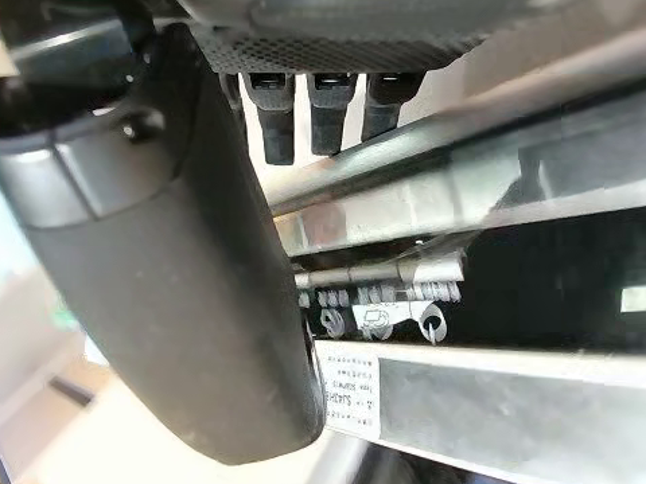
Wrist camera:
measured depth of the point at (369, 434) = 139 mm
larger camera distance the point at (66, 92) or the point at (280, 327) = the point at (280, 327)
estimated depth of the point at (265, 378) = 82 mm
the point at (623, 367) distance from lens = 91 mm
distant one of the point at (139, 210), the point at (248, 401) = the point at (248, 401)
